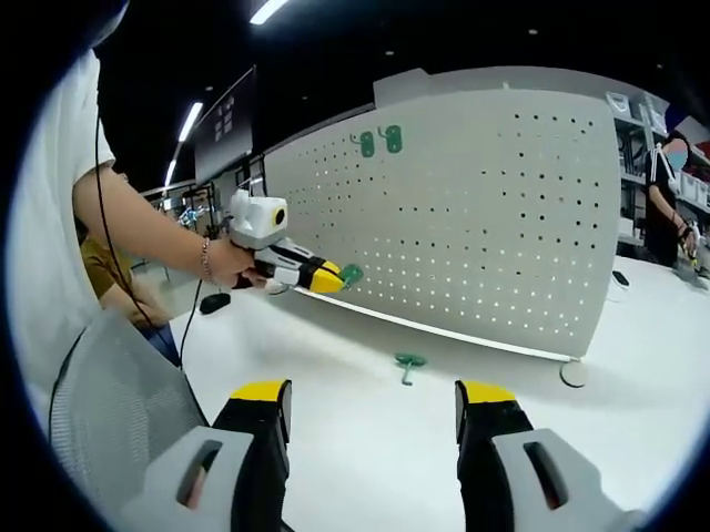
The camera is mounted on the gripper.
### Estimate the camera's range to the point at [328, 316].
~0.473m

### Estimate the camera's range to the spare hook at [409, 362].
~0.310m

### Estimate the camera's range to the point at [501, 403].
~0.070m

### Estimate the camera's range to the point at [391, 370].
~0.310m

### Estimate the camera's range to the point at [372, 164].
~0.350m

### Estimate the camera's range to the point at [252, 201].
~0.280m

